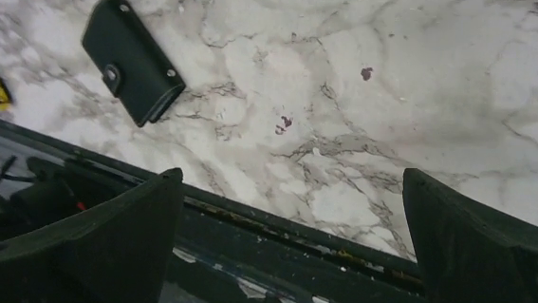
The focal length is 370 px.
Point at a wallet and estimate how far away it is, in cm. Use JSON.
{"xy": [139, 76], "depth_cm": 33.6}
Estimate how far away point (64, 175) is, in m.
0.507
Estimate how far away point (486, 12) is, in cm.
20.5
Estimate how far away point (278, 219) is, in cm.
34.2
